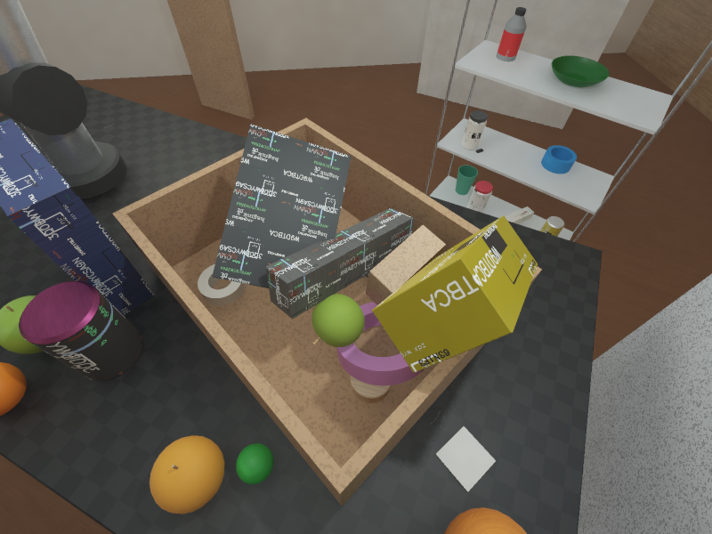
<question>From where this photo was taken, how far away is the book at 279,204? A rough figure will do.</question>
<answer>Roughly 406 millimeters.</answer>
<question>Camera-to-box at 403,263 range? A rough figure will do.</question>
<answer>Roughly 421 millimeters.</answer>
<question>Find the real distance, not the image one, between the box at 403,263 and the ball at 254,464. A rough figure will do.</question>
<answer>Roughly 255 millimeters.</answer>
<question>Need depth of the ball at 254,464 from the camera. A rough figure will do.</question>
<answer>Roughly 359 millimeters.</answer>
<question>What is the distance between the camera and point 429,384? A rough figure will do.</question>
<answer>Roughly 324 millimeters.</answer>
<question>Of point 706,185 and point 58,301, is the latter farther from the camera?</question>
<answer>No.</answer>
